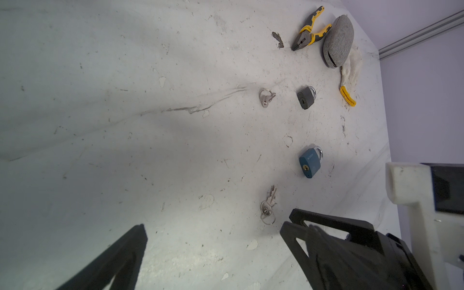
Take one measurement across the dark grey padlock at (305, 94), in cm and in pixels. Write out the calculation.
Real span ≈ 3.4 cm
Edge pixels: (303, 88), (311, 105)
Apparent span = √((311 − 303)² + (105 − 88)²) = 19 px
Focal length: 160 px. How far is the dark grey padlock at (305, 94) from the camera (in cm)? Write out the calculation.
Distance = focal length × real span / apparent span = 160 × 3.4 / 19 = 28.6 cm
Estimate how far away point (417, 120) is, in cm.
56.3
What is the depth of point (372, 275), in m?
0.061
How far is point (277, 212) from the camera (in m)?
0.236
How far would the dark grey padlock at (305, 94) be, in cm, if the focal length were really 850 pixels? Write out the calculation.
Distance = focal length × real span / apparent span = 850 × 3.4 / 19 = 152.1 cm
